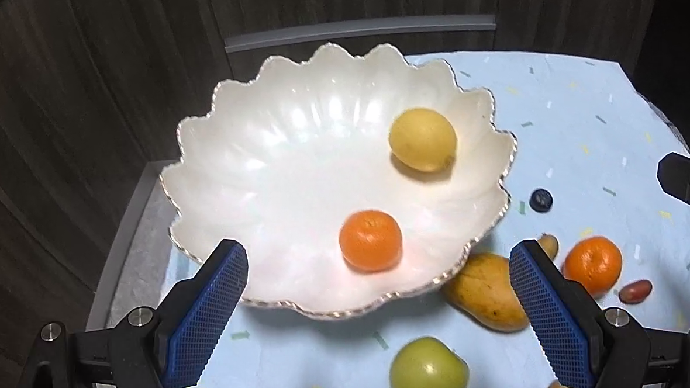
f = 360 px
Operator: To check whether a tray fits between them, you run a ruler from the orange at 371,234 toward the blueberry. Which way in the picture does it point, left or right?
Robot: right
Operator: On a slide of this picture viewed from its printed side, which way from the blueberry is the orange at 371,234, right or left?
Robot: left
